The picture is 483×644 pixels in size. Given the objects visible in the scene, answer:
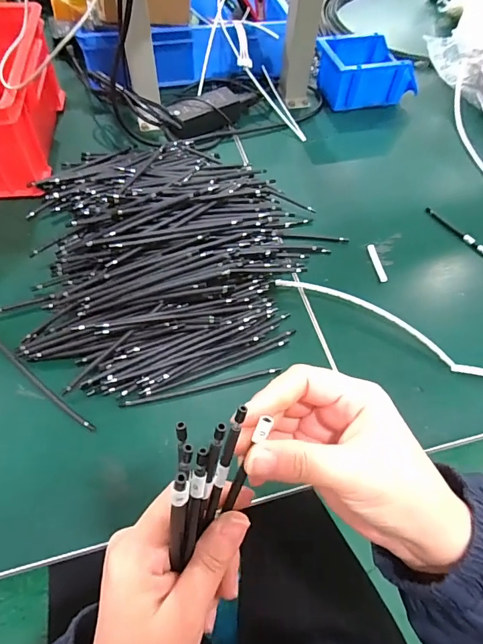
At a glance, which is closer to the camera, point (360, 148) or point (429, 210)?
point (429, 210)

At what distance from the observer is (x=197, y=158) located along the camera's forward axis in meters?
0.560

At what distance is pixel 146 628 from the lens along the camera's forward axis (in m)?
0.198

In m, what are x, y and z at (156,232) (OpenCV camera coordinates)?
(-0.086, -0.091, 0.421)

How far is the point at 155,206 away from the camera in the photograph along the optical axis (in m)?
0.430

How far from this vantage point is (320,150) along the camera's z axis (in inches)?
25.11

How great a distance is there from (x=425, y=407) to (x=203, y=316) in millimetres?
240

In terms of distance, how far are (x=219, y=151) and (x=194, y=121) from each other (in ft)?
0.203

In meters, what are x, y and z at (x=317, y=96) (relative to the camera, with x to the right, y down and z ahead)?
(0.128, -0.381, 0.701)

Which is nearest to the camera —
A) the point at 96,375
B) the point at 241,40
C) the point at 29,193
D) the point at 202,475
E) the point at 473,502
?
the point at 202,475

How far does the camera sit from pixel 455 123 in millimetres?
678

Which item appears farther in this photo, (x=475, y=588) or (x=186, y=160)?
(x=186, y=160)

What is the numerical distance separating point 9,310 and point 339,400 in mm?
378

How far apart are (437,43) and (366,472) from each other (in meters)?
0.863

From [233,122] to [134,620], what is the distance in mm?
636

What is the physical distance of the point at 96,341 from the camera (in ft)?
1.359

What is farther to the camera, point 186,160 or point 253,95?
point 253,95

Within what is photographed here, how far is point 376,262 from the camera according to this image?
0.509 metres

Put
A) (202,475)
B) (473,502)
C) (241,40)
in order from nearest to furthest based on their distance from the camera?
(202,475), (473,502), (241,40)

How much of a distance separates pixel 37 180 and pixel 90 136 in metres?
0.139

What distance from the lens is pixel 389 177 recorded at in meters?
0.602

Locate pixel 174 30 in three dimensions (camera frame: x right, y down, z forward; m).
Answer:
(-0.103, -0.447, 0.637)

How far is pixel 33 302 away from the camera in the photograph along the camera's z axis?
0.453m
